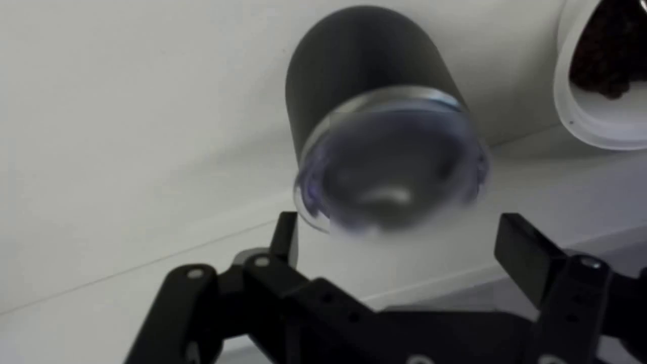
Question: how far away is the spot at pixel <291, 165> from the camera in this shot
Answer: Depth: 30.2 centimetres.

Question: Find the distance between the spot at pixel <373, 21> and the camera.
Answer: Its depth is about 19.4 centimetres.

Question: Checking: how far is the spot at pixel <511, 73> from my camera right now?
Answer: Estimated at 25.8 centimetres.

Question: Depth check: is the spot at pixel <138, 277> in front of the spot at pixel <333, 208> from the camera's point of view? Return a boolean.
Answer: False

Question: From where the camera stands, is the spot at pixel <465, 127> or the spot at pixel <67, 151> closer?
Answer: Should be the spot at pixel <465, 127>.

